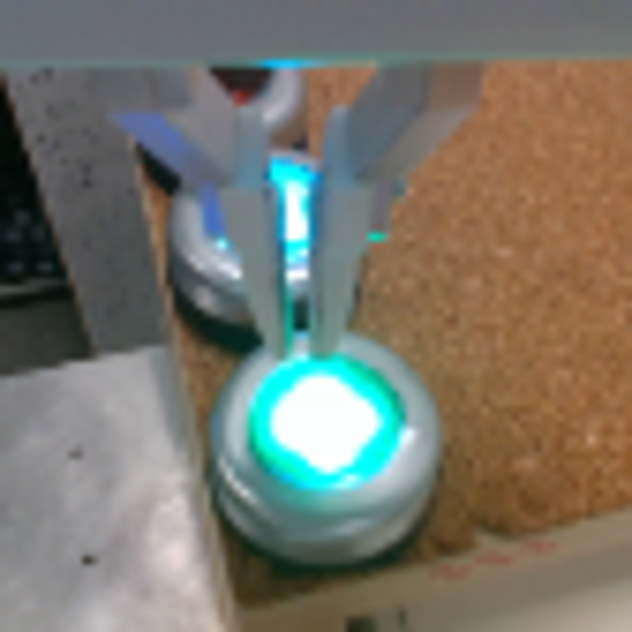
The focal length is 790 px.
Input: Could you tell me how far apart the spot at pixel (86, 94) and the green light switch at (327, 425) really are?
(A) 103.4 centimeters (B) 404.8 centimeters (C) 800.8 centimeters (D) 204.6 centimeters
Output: A
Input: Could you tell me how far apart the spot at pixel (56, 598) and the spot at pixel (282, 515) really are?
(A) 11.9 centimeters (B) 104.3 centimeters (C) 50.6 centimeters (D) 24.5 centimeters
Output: C
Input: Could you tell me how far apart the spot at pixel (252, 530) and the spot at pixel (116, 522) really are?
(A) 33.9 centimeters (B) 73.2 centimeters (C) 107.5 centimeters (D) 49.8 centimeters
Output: D
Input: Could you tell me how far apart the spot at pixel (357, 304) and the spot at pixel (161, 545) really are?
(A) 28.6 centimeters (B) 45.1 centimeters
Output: B
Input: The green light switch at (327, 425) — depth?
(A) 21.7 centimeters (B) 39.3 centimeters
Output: A
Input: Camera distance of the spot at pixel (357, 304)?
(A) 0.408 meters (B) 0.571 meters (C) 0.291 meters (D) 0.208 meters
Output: C
